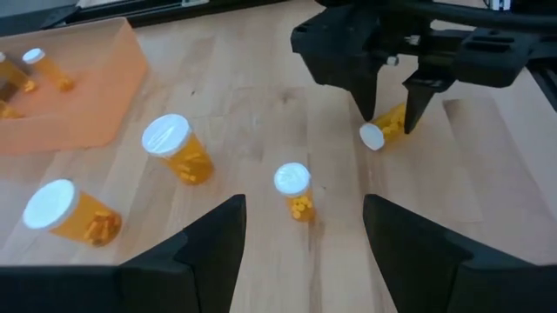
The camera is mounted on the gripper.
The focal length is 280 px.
(1) Rotate the picture so its right edge becomes the top. Is the white cap near (x=53, y=203) now below or above the bottle near (x=171, y=143)? Return JSON.
Solution: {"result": "below"}
(2) Suppose a robot labels objects in order along a horizontal pass, and the bottle near (x=171, y=143) gets a later label than the white cap near (x=53, y=203). Did it start at the left or right? Return JSON.
Solution: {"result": "left"}
(3) Assuming x increases rightward, does the orange tray near (x=72, y=120) have a smaller x-coordinate than the image's centre pixel? Return JSON.
Solution: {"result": "yes"}
